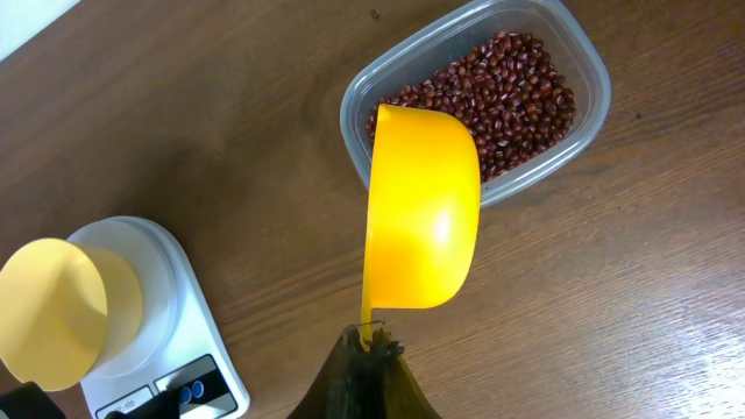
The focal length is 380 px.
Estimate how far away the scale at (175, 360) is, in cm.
34.9
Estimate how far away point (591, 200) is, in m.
0.286
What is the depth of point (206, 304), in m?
0.348
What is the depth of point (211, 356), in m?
0.331
